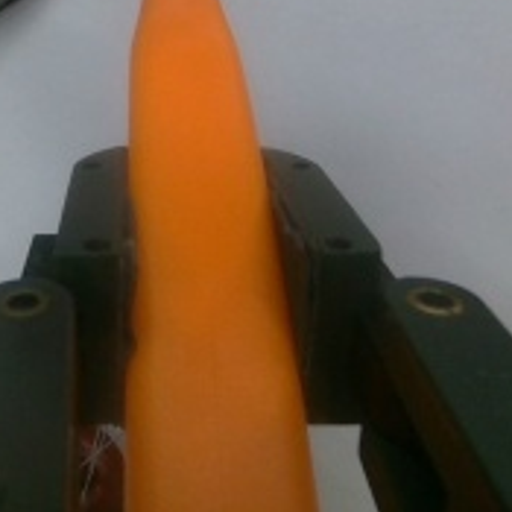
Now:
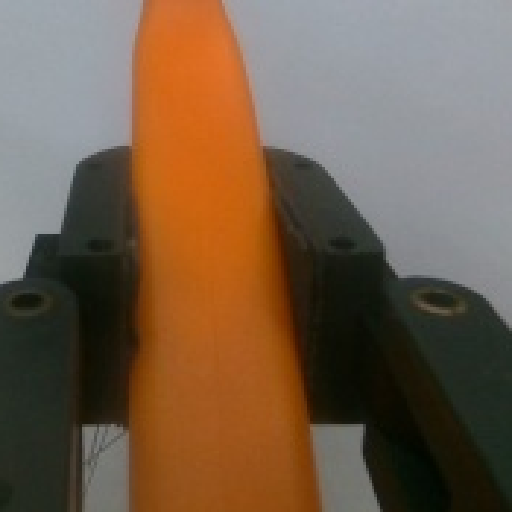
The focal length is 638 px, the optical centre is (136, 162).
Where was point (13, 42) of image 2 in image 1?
hidden
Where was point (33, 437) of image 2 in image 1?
on the gripper
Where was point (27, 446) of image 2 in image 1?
on the gripper
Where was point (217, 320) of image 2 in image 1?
moved
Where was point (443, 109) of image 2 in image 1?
out of view
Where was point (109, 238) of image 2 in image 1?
on the gripper
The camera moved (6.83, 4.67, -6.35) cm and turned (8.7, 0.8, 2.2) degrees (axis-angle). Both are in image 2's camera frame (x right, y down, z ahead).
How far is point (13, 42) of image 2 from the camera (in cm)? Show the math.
Same point in image 1: hidden, so can't triangulate
Depth ≈ 29.7 cm
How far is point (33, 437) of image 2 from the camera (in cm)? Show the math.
Same point in image 1: it moves with the camera, so can't triangulate
Depth ≈ 5.1 cm
